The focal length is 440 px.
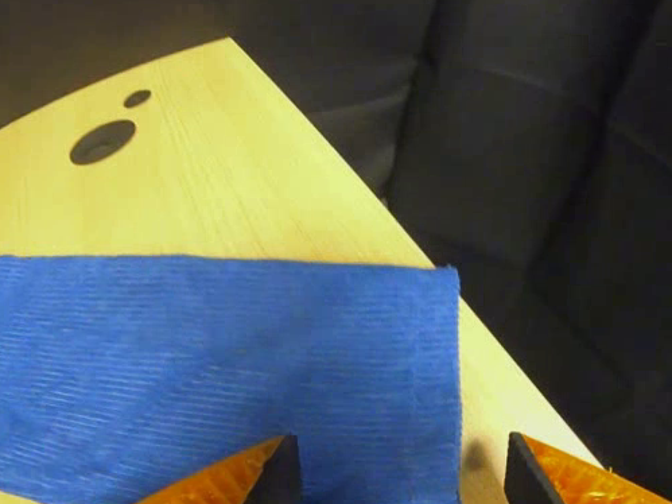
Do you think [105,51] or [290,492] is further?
[105,51]

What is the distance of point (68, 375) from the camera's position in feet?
0.514

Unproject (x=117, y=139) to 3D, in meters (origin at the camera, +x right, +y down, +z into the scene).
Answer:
(-0.160, -0.094, 0.275)

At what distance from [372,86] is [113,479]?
0.564 meters

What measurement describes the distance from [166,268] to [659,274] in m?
0.501

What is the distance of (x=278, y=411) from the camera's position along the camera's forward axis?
0.144 m

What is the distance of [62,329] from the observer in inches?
6.81

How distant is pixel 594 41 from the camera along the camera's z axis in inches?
13.76

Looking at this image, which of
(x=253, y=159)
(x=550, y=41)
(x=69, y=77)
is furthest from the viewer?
(x=550, y=41)

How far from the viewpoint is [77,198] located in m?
0.235

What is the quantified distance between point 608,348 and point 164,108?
61.3 centimetres

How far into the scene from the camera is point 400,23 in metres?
0.467

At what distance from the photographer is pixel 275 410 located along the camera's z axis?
0.144 metres

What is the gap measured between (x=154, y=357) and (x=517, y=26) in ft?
1.651

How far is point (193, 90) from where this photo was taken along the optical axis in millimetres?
313

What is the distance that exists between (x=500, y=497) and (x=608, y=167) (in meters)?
0.444

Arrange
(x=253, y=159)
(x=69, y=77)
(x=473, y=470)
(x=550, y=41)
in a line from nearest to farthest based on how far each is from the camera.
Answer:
(x=473, y=470)
(x=253, y=159)
(x=69, y=77)
(x=550, y=41)

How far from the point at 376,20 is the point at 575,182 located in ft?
1.091

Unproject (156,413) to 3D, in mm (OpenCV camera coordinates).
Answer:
(-71, 67, 145)

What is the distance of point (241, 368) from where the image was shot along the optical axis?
0.156 metres

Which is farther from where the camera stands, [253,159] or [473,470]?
[253,159]

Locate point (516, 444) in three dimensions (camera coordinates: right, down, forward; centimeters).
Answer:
(5.5, 6.8, 11.3)

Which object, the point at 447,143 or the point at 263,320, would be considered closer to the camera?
the point at 263,320
